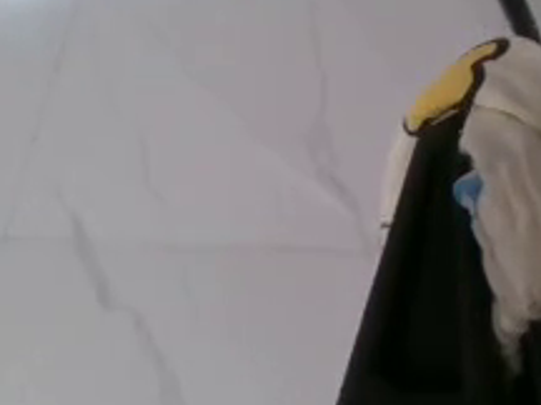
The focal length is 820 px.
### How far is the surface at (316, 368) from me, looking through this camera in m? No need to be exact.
1.1

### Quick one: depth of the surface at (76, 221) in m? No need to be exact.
1.3

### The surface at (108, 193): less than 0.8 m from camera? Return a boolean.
False

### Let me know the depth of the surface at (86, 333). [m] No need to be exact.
1.2

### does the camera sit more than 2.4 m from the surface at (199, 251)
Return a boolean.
False

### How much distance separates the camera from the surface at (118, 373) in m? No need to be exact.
1.2

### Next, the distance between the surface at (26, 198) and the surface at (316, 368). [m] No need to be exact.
0.6

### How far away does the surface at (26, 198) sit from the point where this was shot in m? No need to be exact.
1.4

